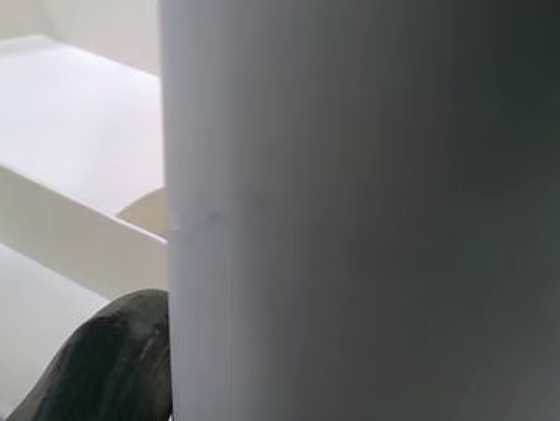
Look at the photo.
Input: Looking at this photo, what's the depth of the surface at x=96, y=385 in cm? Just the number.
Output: 6.2
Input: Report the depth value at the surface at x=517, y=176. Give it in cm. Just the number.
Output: 4.6
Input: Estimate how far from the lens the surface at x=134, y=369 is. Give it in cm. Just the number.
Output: 6.5
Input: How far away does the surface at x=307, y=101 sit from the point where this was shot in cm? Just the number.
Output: 4.5
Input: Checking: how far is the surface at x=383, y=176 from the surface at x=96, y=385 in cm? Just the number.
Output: 3.8
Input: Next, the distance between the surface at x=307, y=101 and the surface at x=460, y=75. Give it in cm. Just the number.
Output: 1.1
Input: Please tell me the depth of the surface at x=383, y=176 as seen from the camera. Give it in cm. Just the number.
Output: 4.6
